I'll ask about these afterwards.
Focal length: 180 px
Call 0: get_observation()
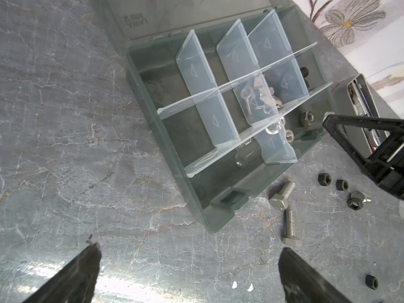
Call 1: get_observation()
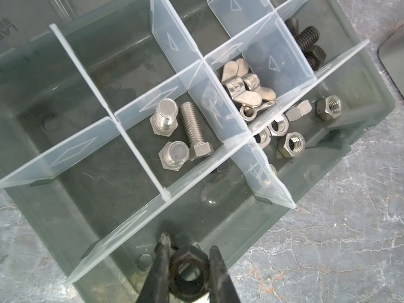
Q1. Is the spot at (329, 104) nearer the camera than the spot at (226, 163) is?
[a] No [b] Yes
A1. a

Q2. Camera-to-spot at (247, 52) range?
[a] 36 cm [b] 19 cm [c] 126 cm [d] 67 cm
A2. b

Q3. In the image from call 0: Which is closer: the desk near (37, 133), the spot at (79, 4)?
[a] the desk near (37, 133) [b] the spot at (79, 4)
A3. a

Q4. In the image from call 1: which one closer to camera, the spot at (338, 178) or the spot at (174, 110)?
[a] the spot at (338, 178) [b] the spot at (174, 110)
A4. b

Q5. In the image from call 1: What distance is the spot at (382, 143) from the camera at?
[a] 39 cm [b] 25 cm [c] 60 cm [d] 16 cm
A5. b

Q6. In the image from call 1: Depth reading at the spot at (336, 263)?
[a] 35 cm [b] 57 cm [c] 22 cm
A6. c

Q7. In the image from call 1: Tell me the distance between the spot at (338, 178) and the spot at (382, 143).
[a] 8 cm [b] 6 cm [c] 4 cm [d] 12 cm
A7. a

